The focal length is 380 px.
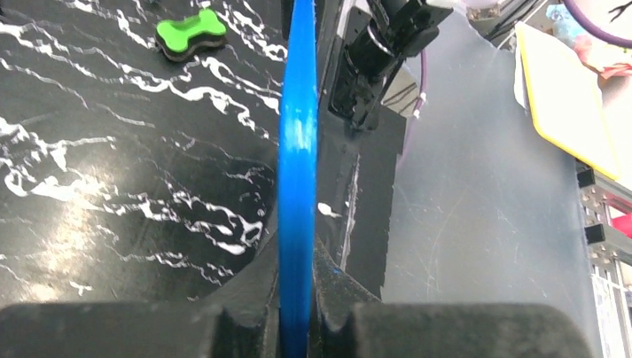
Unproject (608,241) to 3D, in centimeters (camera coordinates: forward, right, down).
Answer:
(62.7, 47.3, 10.1)

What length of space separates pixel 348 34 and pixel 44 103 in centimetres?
38.4

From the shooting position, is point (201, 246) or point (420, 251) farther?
point (420, 251)

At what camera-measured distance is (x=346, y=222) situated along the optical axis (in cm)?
43.1

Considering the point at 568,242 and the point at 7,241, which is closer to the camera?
the point at 7,241

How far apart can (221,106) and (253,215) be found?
4.91 inches

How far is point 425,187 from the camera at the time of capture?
0.509m

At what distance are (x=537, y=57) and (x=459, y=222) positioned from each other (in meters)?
0.464

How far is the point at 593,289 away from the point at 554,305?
0.109 metres

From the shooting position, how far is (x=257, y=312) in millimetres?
73

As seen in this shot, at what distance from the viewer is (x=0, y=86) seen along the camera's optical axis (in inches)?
12.48

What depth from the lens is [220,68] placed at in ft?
1.414

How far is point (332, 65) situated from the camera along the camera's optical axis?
0.520 m

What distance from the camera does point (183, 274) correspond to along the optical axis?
329 mm

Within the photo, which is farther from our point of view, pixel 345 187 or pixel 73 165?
pixel 345 187

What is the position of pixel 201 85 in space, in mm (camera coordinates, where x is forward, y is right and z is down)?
(411, -123, -100)

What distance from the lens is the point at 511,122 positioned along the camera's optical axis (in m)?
0.666

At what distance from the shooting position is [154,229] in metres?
0.332

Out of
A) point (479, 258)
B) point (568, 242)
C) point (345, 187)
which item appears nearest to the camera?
point (345, 187)

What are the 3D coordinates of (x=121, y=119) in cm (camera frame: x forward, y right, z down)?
(35.6, -18.3, -5.6)

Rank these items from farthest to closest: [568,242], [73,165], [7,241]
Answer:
[568,242] → [73,165] → [7,241]

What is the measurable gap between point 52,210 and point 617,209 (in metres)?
0.875

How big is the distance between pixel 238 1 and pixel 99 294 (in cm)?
37.5
